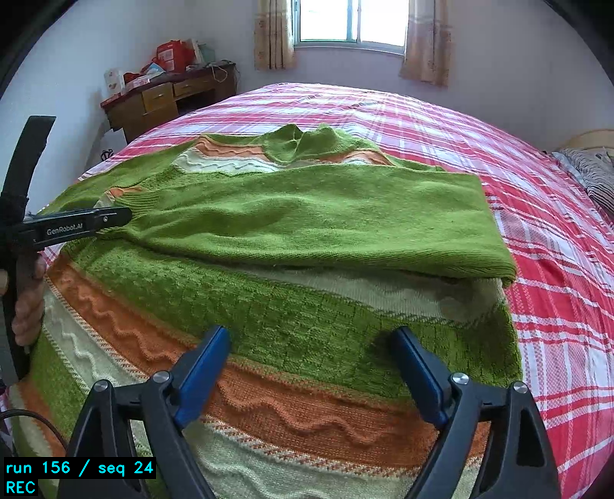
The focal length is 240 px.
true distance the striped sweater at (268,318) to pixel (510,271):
13.3 cm
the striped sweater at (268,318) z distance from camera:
11.0 cm
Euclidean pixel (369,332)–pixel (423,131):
46.7 cm
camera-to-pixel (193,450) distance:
7.0 cm
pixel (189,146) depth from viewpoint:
29.6 cm
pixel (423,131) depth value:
39.2 cm
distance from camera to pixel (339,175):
17.9 cm
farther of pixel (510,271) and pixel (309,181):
pixel (309,181)
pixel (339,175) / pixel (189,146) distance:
26.3 cm
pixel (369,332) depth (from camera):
10.9 cm
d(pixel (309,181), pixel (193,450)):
19.3 cm
